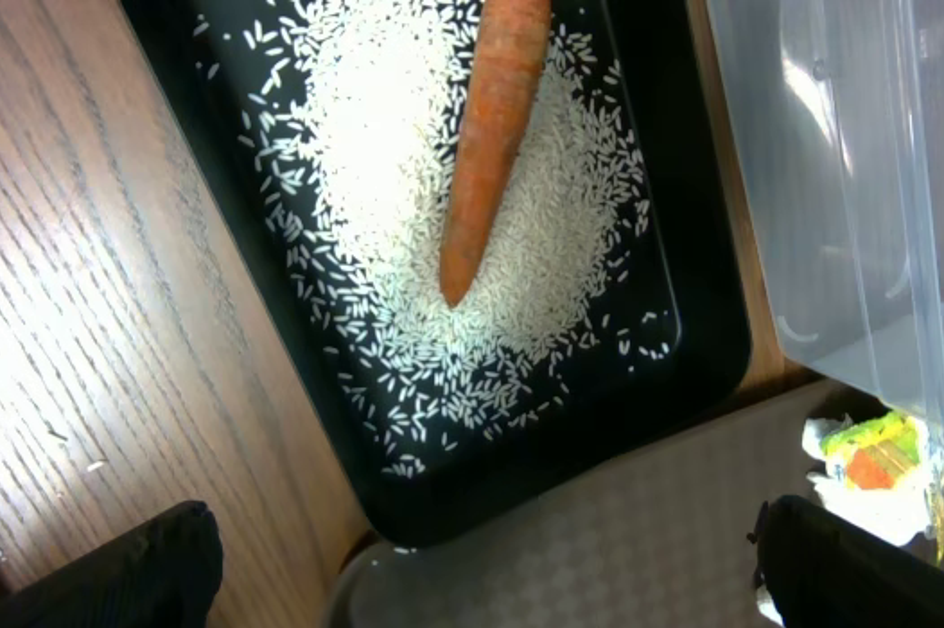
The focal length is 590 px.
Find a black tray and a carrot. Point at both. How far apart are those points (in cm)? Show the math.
Black tray: pixel (630, 406), depth: about 29.3 cm
Carrot: pixel (510, 47), depth: about 21.5 cm
Gap in the image plane: about 15.7 cm
Depth gap = 29.3 - 21.5 = 7.8 cm
Total distance = sqrt(gap in the image plane^2 + depth gap^2) = sqrt(15.7^2 + 7.8^2) = 17.5 cm
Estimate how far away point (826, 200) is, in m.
0.25
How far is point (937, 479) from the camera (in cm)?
34.5
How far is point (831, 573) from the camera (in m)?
0.08
